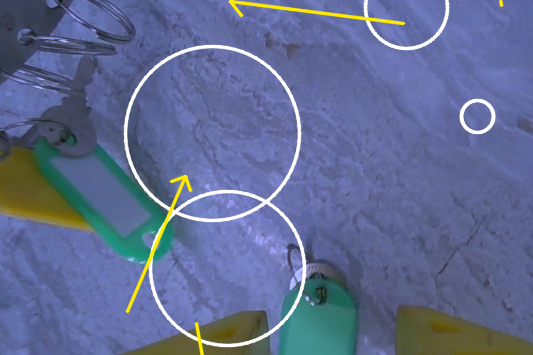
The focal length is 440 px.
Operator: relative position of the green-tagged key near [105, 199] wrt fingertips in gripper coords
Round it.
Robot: left: 6 centimetres, then up: 1 centimetre, then forward: 4 centimetres
